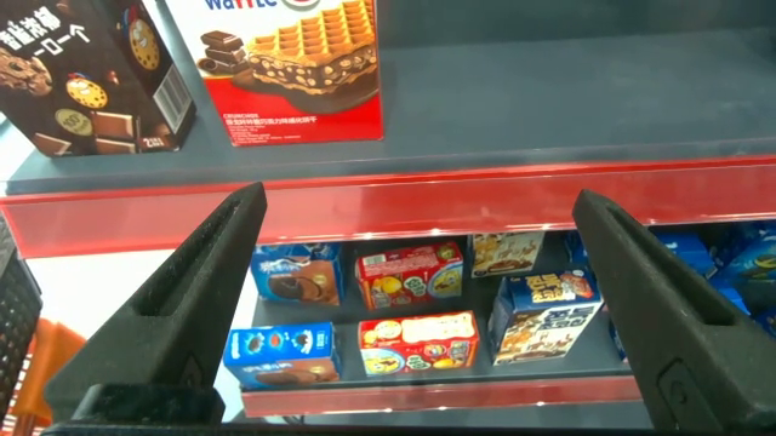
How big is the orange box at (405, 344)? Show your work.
Real size ≈ 14.4 cm
Opposite edges: (361, 349), (478, 338)
Apparent size = √((478 - 361)² + (349 - 338)²) = 118 px
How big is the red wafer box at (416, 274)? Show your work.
Real size ≈ 14.1 cm
Opposite edges: (360, 283), (461, 268)
Apparent size = √((461 - 360)² + (283 - 268)²) = 102 px
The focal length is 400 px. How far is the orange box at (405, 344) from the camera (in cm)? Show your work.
Depth = focal length × real size / apparent size = 400 × 14.4 / 118 = 48.8 cm
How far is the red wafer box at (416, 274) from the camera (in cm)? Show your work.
Depth = focal length × real size / apparent size = 400 × 14.1 / 102 = 55.3 cm
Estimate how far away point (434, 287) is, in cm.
57.2
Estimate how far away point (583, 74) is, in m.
0.284
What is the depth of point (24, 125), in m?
0.214
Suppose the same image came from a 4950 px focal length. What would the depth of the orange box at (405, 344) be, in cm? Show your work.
Depth = focal length × real size / apparent size = 4950 × 14.4 / 118 = 604.1 cm
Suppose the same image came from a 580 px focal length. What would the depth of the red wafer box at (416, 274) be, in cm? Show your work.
Depth = focal length × real size / apparent size = 580 × 14.1 / 102 = 80.2 cm
